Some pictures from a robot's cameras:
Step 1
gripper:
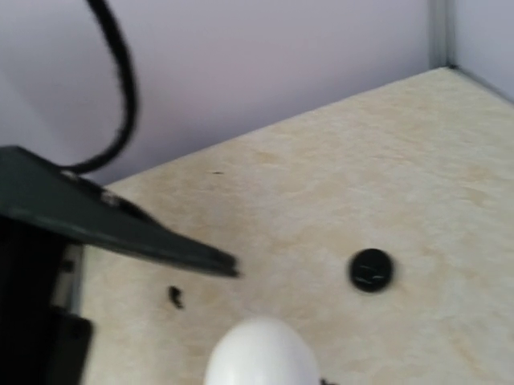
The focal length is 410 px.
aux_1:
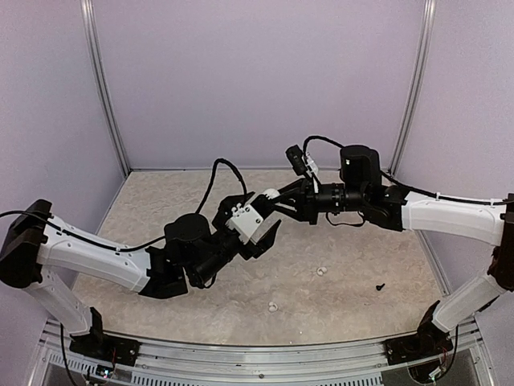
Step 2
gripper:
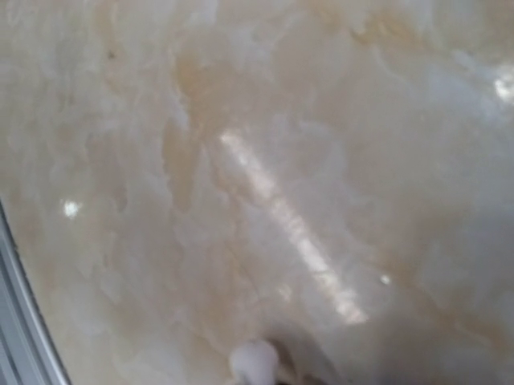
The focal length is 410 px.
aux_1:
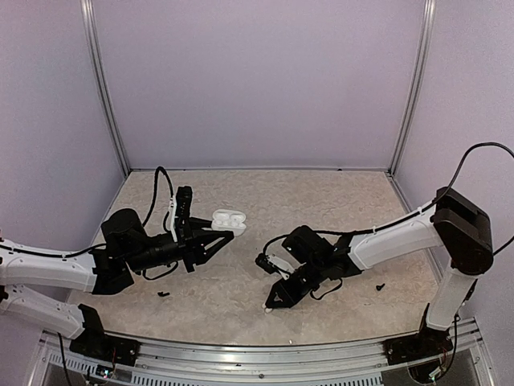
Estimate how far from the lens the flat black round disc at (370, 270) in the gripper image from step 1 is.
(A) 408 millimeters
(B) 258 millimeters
A
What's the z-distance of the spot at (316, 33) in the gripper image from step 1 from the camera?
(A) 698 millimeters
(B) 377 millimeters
A
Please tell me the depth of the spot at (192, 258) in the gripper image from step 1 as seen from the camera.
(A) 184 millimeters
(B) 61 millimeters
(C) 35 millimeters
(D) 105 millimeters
D
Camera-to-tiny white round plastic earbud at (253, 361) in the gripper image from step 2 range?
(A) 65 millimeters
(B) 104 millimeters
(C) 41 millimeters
B
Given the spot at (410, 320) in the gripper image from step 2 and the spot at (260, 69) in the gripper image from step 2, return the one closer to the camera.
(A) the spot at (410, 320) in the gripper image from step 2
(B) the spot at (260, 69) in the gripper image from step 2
A
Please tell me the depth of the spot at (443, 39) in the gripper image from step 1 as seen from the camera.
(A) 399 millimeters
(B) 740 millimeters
B
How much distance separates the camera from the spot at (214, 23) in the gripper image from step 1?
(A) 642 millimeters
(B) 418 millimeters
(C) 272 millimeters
A
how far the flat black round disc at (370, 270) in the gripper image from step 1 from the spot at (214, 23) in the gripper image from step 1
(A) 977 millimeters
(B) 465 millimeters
B
